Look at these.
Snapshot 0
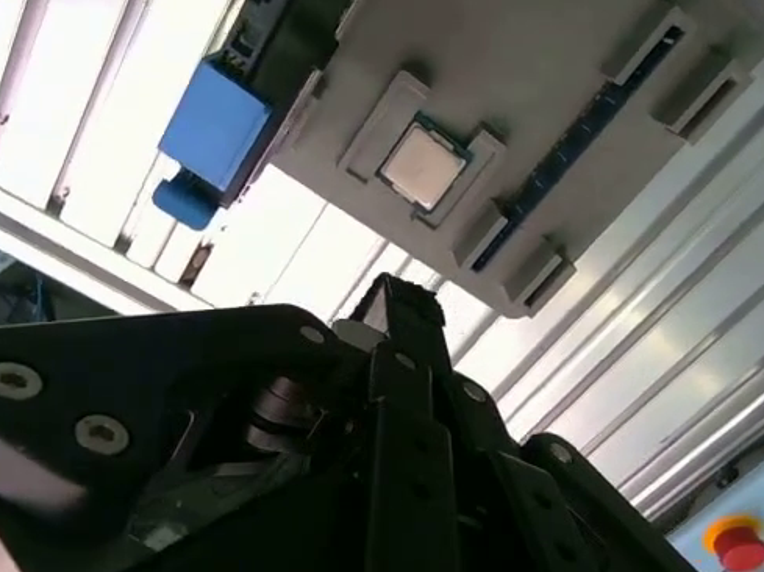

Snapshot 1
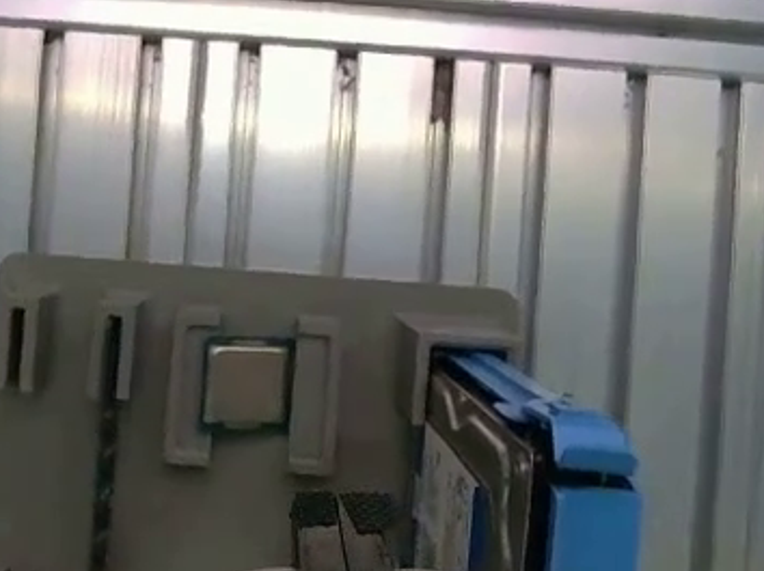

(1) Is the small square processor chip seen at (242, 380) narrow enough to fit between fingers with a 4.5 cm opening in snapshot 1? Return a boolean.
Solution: true
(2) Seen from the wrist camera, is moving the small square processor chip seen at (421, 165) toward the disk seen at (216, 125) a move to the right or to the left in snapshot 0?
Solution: left
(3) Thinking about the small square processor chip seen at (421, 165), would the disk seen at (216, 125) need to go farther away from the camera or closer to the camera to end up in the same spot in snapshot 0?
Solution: farther
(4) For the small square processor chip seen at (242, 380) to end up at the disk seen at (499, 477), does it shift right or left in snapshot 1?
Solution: right
